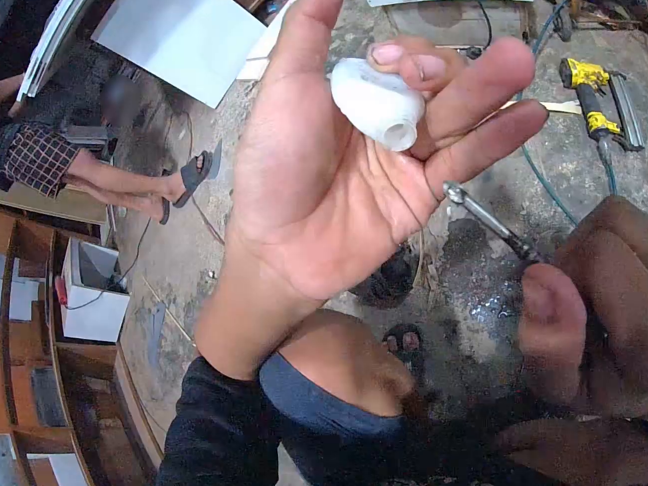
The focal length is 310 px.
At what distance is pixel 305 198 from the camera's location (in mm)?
109

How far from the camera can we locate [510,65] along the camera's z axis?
1.808 feet

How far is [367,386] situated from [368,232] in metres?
0.186

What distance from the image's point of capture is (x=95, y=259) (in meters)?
1.723

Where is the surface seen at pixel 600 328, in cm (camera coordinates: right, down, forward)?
(11.8, 4.1, 8.9)

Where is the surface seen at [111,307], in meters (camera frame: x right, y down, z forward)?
(-1.165, 0.351, 1.337)

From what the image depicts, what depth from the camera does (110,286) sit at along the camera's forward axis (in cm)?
160.6

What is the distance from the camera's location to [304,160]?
0.341 feet

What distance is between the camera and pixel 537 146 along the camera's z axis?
50.5cm

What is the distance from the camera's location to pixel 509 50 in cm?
54.2

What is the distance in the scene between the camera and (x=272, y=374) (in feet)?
0.814

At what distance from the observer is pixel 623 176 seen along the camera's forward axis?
37.8 cm

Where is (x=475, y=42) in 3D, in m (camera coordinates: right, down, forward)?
(0.347, -0.490, 0.556)

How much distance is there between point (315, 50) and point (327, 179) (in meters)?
0.051
